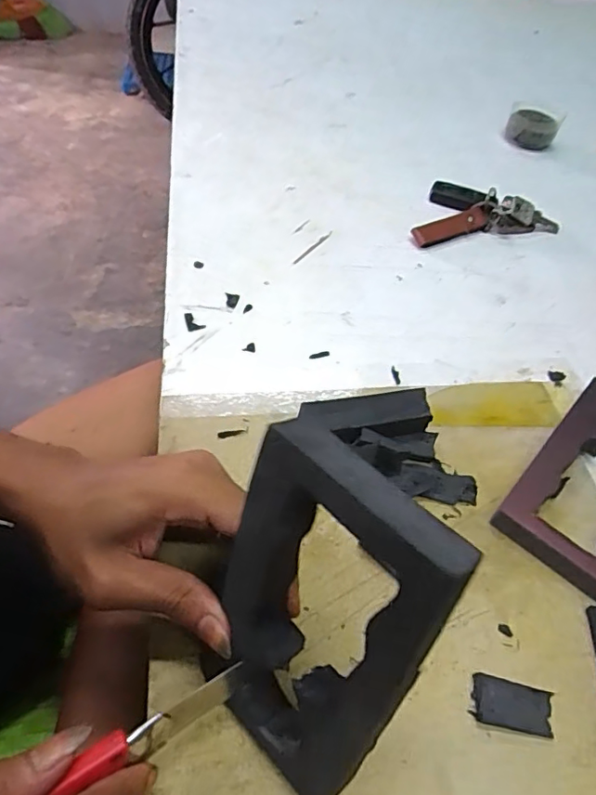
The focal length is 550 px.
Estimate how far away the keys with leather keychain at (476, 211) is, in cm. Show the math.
Opposite edges: (412, 242), (559, 225)
Real size ≈ 14.5 cm
Size in the image = sqrt((559 - 412)^2 + (242 - 225)^2) = 148 px
Depth = focal length * real size / size in the image = 550 * 14.5 / 148 = 53.9 cm
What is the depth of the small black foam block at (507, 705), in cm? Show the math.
Opposite edges: (471, 696), (551, 715)
Real size ≈ 4.0 cm
Size in the image = sqrt((551 - 471)^2 + (715 - 696)^2) = 82 px
Depth = focal length * real size / size in the image = 550 * 4.0 / 82 = 26.8 cm
